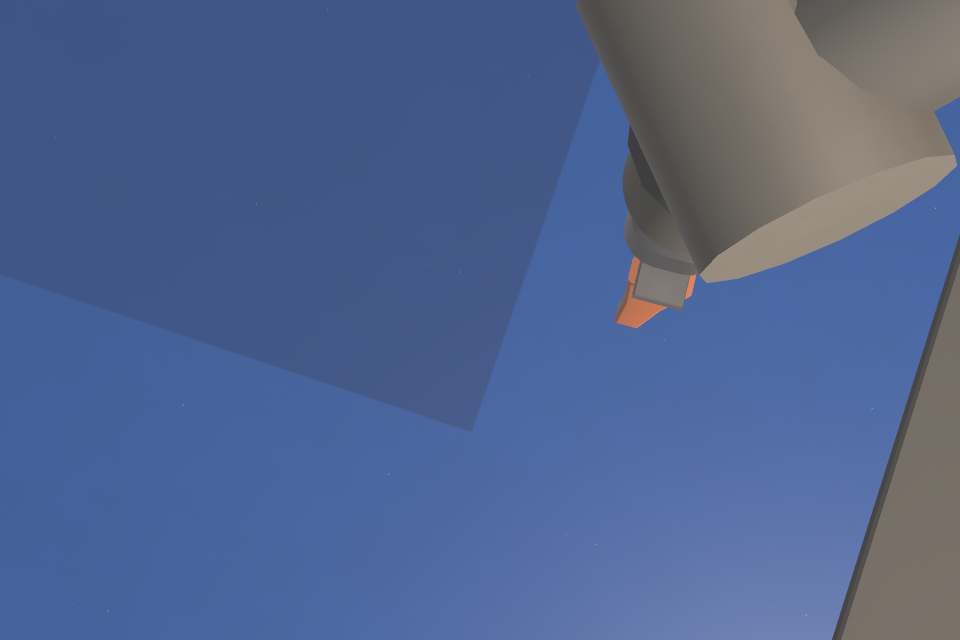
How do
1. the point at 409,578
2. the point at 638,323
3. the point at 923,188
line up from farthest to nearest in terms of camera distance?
the point at 409,578
the point at 638,323
the point at 923,188

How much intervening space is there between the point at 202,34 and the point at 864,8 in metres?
1.16

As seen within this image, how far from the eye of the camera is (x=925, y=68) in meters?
1.04

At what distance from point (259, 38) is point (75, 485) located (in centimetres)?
34.8

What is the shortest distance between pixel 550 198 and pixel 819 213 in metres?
1.05

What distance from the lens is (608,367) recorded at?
2.09 metres

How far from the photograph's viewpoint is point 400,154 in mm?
2123

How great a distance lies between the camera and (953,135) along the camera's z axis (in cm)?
212.6

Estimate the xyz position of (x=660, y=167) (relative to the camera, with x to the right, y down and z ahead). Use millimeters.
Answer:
(66, -56, 1082)

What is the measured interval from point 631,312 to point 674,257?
3.58 inches

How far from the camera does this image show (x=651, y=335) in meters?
2.10

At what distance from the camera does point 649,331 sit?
6.880 ft

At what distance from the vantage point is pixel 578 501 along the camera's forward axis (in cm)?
207.3

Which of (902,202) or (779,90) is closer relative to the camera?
(779,90)

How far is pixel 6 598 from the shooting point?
205.9cm

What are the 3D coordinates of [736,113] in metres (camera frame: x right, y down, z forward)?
(0.091, -0.073, 1.049)

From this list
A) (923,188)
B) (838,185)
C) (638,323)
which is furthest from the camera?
(638,323)

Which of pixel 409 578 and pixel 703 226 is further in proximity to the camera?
pixel 409 578

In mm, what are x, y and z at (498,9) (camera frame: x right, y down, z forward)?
(13, -224, 2145)

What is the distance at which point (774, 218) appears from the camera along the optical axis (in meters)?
1.04

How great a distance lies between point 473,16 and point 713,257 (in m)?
1.10

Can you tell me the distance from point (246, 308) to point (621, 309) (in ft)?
2.67
